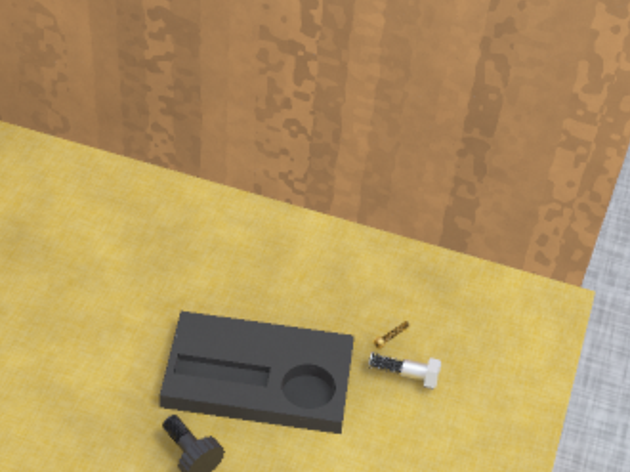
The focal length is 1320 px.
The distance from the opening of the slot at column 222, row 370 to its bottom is 0.6 centimeters.
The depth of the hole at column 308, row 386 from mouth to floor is 1.2 centimeters.
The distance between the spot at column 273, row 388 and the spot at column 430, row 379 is 10.2 centimeters.
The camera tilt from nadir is 42°.
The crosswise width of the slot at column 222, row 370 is 1.6 centimeters.
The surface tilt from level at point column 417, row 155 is 90°.
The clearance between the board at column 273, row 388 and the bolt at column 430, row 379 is 1.2 centimeters.
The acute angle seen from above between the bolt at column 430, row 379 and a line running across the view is 13°.
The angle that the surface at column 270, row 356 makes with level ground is 1°.
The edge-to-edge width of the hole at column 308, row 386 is 3.5 centimeters.
